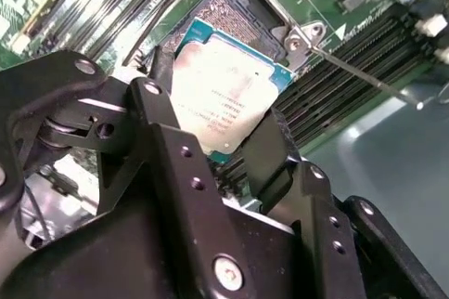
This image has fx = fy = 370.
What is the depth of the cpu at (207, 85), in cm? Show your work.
Physical size ≈ 4.4 cm
Edge pixels: (172, 64), (260, 119)
Apparent size = sqrt((260 - 172)^2 + (119 - 64)^2) = 104 px
Distance = focal length * physical size / apparent size = 370 * 4.4 / 104 = 15.7 cm
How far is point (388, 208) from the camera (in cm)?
17.4
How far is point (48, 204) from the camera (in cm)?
28.5
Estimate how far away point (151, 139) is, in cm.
9.1
